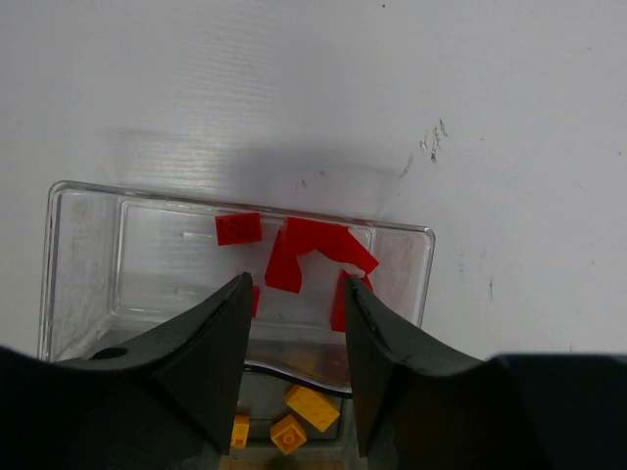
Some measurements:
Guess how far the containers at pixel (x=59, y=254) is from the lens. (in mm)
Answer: About 154 mm.
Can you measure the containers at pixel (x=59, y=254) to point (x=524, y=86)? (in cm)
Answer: About 27.1 cm.
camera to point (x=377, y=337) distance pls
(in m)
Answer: About 0.088 m.
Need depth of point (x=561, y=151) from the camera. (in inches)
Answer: About 9.9 in.
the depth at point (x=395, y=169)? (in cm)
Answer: About 23.3 cm.
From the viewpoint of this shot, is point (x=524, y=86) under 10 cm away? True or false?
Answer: False.
